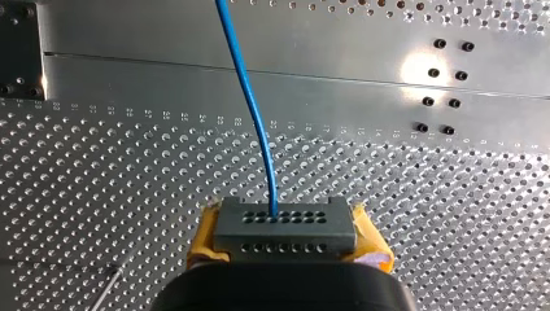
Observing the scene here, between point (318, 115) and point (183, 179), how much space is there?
17.3 cm

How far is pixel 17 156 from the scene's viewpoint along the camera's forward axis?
44.9cm

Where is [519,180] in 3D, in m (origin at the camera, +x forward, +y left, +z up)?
(0.461, -0.286, -0.017)

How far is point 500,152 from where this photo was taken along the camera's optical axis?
0.450 metres

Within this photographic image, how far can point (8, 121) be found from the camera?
1.430ft

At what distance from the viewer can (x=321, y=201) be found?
0.468 m

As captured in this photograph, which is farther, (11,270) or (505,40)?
(11,270)

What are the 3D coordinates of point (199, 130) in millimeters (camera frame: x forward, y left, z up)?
(441, 88, 41)

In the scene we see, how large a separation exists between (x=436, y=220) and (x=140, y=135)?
0.364 meters

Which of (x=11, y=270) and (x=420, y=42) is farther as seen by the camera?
(x=11, y=270)

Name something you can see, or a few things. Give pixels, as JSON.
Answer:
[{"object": "cable", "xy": [251, 97]}]

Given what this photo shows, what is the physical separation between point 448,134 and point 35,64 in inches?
17.88

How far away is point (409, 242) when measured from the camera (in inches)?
19.13

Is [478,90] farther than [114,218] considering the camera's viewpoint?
No

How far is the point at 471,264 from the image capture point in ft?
1.627

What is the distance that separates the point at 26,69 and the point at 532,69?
54.1 cm

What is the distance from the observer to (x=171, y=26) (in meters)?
0.406

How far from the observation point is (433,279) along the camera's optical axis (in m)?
0.504
